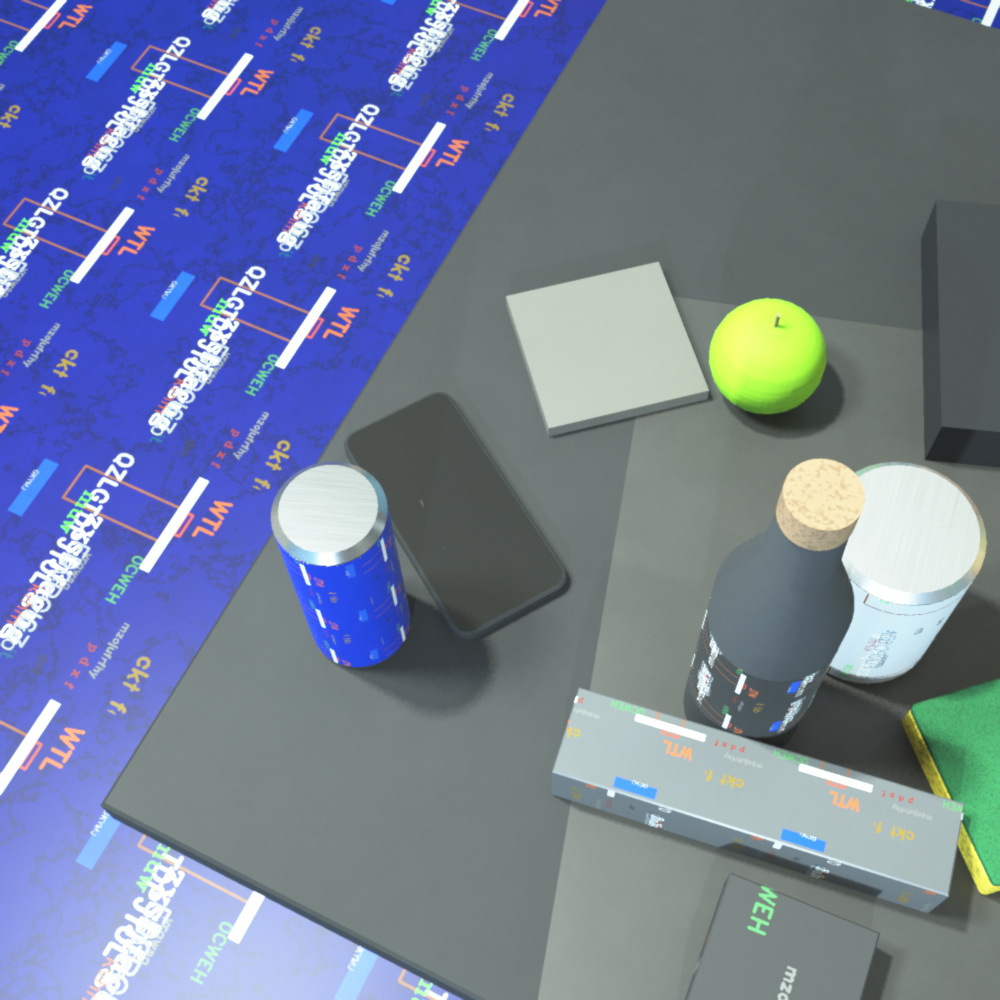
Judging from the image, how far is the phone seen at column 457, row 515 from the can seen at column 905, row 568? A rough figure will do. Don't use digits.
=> twenty-five centimetres
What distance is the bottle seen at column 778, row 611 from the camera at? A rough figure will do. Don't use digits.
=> fifty-six centimetres
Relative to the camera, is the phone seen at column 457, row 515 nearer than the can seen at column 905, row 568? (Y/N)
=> N
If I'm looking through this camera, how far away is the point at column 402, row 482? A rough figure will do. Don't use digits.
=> seventy-seven centimetres
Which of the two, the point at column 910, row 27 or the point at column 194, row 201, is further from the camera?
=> the point at column 194, row 201
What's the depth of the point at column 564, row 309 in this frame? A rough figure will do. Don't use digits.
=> eighty-two centimetres
